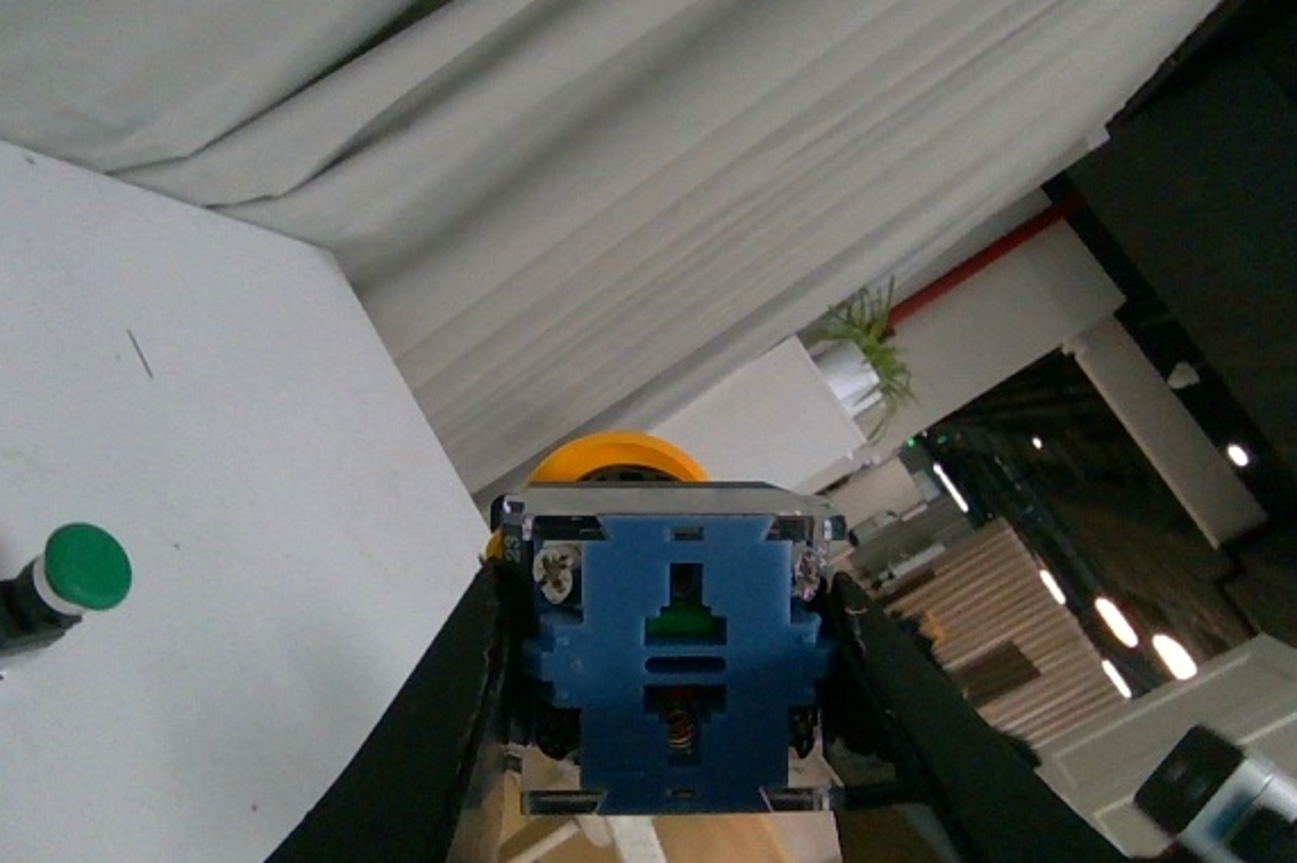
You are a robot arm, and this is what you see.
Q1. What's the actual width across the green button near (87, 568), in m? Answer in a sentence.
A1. I'd estimate 0.035m.

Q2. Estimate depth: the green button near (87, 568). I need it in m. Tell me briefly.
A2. About 0.351m from the camera.

